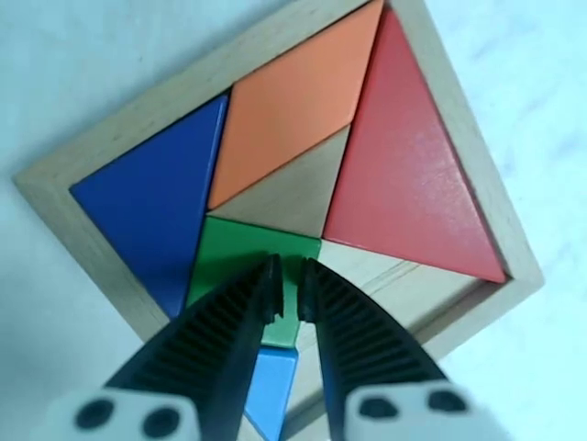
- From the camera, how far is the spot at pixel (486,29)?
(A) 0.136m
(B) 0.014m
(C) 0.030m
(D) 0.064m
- A
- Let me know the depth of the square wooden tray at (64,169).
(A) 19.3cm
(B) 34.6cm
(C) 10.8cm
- C
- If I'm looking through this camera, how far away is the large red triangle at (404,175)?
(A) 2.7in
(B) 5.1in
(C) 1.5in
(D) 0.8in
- B
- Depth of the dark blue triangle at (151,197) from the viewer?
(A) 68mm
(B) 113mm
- B
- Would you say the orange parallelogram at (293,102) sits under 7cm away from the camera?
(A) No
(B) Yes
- A
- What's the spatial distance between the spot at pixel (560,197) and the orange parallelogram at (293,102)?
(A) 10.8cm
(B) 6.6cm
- A
